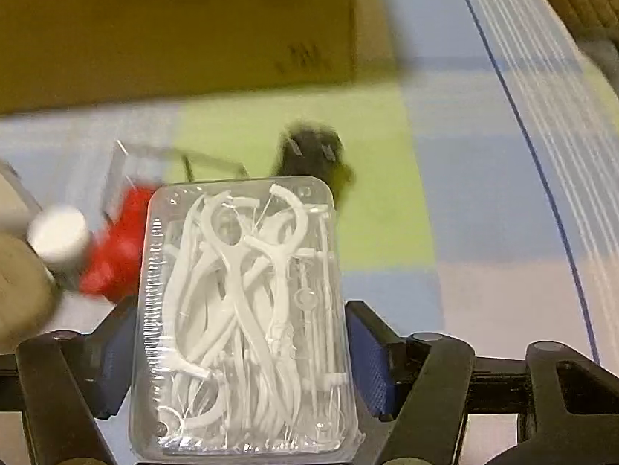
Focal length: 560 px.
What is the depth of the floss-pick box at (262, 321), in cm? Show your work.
Physical size ≈ 4.9 cm
Edges: (139, 328), (345, 318)
Size in the image = √((345 - 139)² + (328 - 318)²) = 206 px
Depth = focal length · physical size / size in the image = 560 · 4.9 / 206 = 13.3 cm
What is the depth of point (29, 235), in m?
0.28
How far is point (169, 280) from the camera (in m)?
0.14
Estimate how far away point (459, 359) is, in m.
0.09
